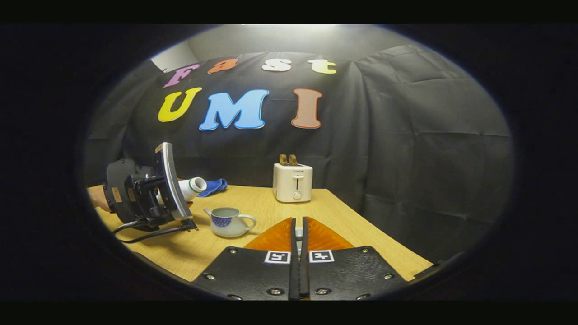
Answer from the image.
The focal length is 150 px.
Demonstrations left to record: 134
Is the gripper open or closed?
Closed, or nearly so.

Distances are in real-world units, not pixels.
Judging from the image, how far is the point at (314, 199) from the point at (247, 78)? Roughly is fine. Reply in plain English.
Close to 33 inches.

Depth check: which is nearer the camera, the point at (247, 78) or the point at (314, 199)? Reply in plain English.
It looks like the point at (314, 199) is nearer.

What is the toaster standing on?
It is standing on a light wooden table.

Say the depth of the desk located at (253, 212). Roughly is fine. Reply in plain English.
About 16 inches.

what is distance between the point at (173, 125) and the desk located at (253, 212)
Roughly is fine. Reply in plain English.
30 inches or so.

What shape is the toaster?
The toaster is boxy, with rounded edges.

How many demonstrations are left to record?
There are 134 demonstrations left to record.

